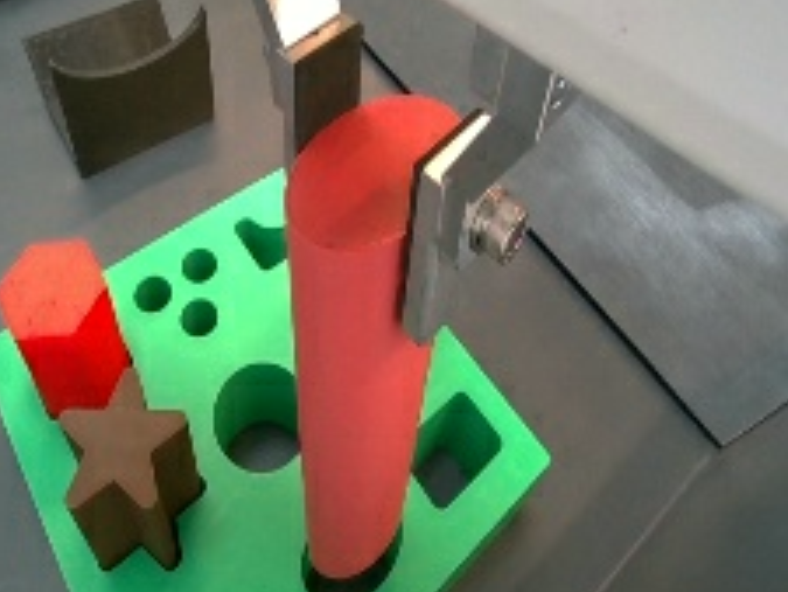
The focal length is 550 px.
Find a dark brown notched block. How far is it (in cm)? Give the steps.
Pixel: (117, 78)
Endpoints: (106, 10), (158, 140)
Apparent span = sqrt((158 - 106)**2 + (140 - 10)**2) = 140 px
True span ~ 11.2 cm
Depth = focal length * true span / apparent span = 550 * 11.2 / 140 = 44.0 cm
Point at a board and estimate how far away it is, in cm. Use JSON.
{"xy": [495, 471], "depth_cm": 29.6}
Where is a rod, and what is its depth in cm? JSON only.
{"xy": [355, 348], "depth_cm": 14.2}
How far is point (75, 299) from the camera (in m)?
0.260
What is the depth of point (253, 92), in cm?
50.4
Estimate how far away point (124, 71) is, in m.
0.408
